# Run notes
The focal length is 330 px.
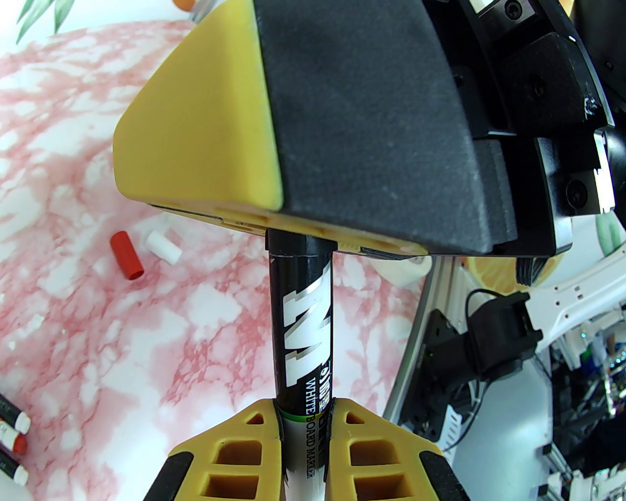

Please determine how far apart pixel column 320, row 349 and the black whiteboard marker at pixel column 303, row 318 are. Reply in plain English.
The distance of pixel column 320, row 349 from the black whiteboard marker at pixel column 303, row 318 is about 0.9 centimeters.
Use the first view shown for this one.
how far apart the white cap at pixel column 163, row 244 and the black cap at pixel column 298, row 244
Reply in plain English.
The straight-line distance between the white cap at pixel column 163, row 244 and the black cap at pixel column 298, row 244 is 22.0 centimeters.
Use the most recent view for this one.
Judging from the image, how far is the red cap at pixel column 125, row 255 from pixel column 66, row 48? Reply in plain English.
The distance of the red cap at pixel column 125, row 255 from pixel column 66, row 48 is about 37.3 centimeters.
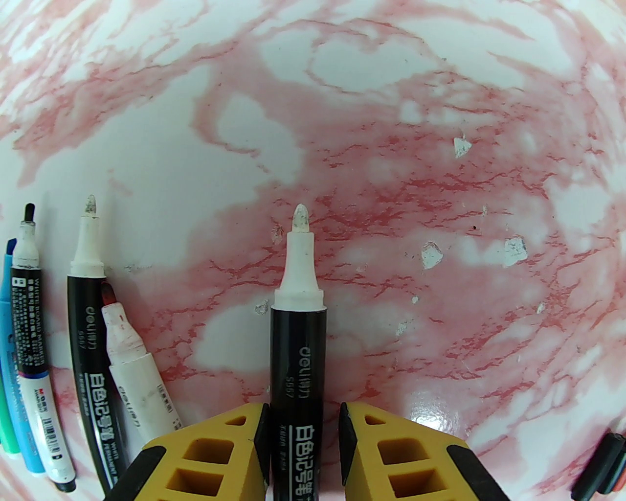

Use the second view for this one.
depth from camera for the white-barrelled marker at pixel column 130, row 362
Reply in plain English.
Seen from the camera, the white-barrelled marker at pixel column 130, row 362 lies at a depth of 8.3 centimeters.
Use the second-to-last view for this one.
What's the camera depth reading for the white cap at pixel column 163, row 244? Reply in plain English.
The camera sees the white cap at pixel column 163, row 244 at a depth of 25.3 centimeters.
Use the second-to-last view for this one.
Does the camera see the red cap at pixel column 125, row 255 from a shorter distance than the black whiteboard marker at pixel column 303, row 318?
no
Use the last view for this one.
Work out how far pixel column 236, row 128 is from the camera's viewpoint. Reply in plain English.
In camera coordinates, pixel column 236, row 128 has a depth of 9.6 centimeters.
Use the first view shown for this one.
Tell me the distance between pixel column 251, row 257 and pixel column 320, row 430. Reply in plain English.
The actual distance between pixel column 251, row 257 and pixel column 320, row 430 is close to 25.3 centimeters.
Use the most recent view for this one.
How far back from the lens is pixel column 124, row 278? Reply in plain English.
In camera coordinates, pixel column 124, row 278 has a depth of 9.8 centimeters.
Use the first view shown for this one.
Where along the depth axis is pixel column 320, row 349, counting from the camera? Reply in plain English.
By my estimate, pixel column 320, row 349 is 7.0 centimeters from the camera.
